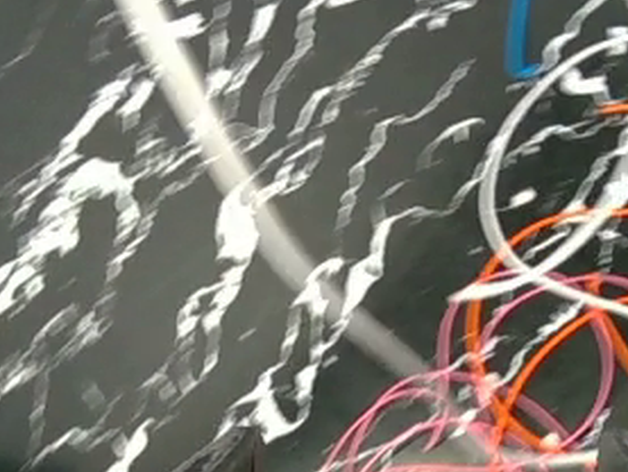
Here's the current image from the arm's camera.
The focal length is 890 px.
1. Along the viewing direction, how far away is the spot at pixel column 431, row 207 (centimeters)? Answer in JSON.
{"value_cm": 34.2}
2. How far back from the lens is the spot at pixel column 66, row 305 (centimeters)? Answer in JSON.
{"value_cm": 41.1}
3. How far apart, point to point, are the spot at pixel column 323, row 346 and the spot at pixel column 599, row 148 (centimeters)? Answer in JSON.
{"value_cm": 12.9}
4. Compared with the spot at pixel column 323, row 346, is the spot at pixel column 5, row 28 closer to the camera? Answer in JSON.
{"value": false}
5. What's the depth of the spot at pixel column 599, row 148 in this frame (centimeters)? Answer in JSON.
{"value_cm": 31.8}
